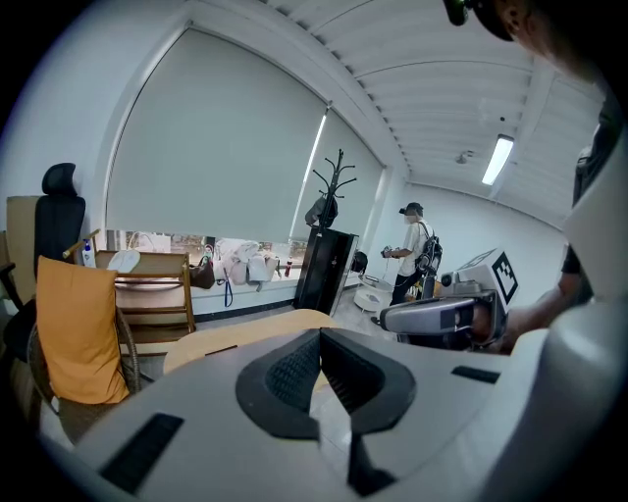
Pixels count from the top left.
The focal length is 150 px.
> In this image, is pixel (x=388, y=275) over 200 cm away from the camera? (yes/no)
Yes.
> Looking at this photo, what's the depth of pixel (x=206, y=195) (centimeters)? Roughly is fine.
98 cm.
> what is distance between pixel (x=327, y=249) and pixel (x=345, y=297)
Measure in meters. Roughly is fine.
1.38 m.
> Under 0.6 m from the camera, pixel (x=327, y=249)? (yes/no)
No.
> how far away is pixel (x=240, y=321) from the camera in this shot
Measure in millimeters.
1266 mm.
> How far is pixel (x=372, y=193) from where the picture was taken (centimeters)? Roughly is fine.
255 cm.
